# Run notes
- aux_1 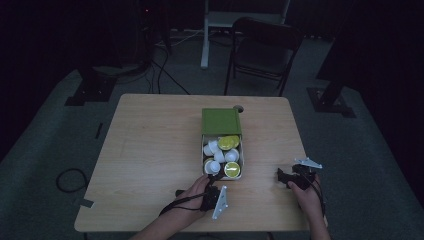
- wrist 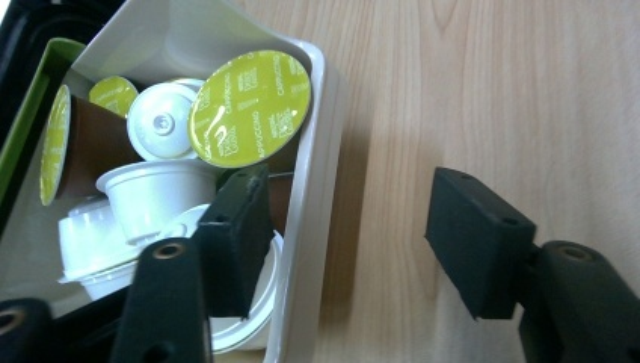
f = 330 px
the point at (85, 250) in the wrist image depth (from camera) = 14.9 cm.
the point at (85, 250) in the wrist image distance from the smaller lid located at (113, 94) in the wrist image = 8.5 cm.
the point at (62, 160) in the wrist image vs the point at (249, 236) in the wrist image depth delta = 5.0 cm.
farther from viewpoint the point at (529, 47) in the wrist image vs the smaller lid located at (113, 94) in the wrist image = The smaller lid located at (113, 94) in the wrist image.
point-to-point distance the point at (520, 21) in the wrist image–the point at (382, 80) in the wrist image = 6.8 cm.
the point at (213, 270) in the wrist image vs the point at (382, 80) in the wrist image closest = The point at (213, 270) in the wrist image.
